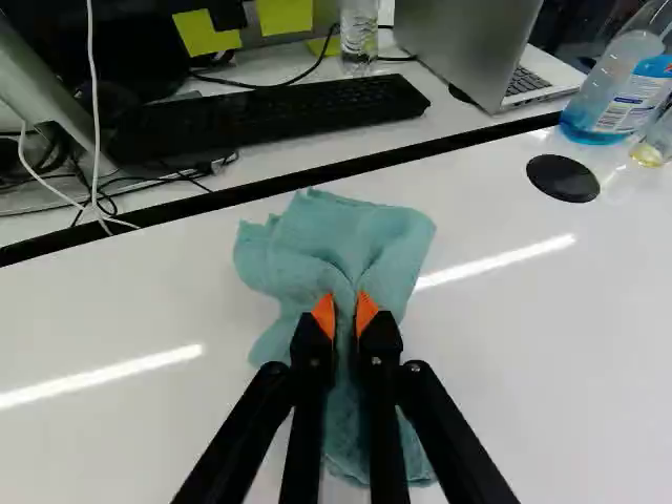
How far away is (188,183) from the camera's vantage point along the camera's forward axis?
321 millimetres

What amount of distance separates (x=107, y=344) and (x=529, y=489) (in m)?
0.36

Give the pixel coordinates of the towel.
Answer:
(324,235)

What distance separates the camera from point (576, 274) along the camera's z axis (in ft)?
0.84

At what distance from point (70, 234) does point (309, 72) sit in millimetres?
445

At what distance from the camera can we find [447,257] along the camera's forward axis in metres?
0.27

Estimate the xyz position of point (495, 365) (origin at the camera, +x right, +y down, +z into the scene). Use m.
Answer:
(0.128, 0.089, 0.212)

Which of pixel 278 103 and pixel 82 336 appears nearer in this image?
pixel 82 336

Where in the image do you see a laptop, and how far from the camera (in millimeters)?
(473, 47), 359 millimeters

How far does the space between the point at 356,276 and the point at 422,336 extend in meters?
0.10

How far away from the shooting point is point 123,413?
0.639ft

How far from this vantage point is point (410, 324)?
0.23 m

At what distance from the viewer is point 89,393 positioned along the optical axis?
20.1cm

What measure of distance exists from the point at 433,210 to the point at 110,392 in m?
0.36

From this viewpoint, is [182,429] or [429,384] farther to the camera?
[182,429]

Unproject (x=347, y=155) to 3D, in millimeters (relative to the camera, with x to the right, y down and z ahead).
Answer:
(3, -147, 349)

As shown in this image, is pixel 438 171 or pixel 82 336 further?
pixel 438 171

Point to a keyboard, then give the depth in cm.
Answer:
(274,113), 34.8 cm

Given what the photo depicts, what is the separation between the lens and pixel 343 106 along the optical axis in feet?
1.18

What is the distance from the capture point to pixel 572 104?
35.0 centimetres
